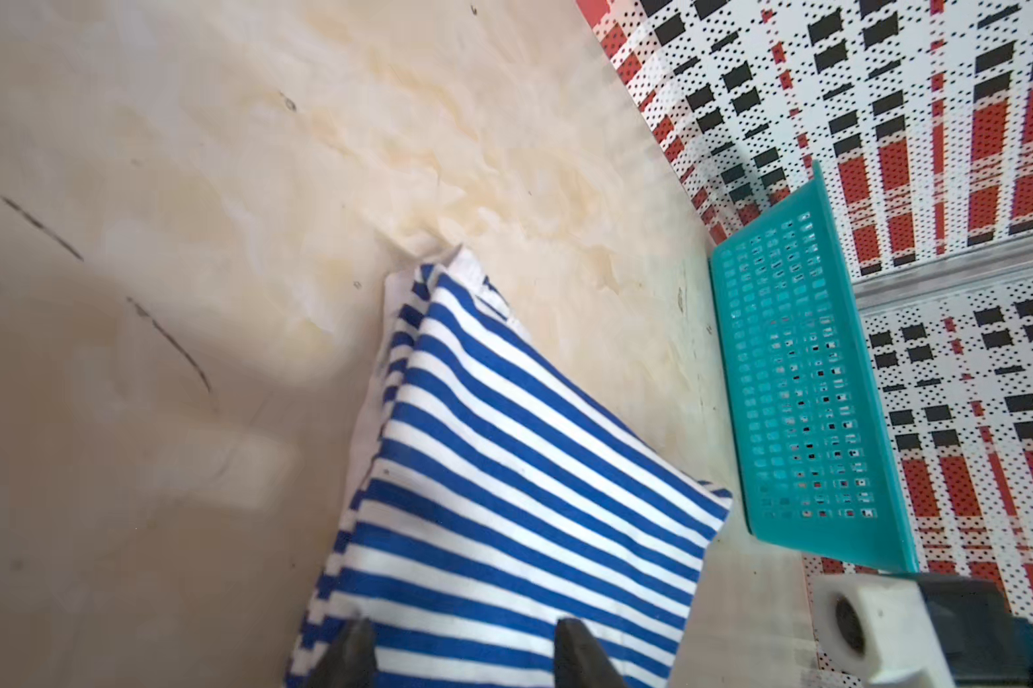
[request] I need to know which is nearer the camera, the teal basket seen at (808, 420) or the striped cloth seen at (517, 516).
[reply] The striped cloth
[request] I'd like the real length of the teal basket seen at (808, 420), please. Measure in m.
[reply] 0.294 m
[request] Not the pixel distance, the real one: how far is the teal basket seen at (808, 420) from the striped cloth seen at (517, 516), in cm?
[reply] 35.6 cm
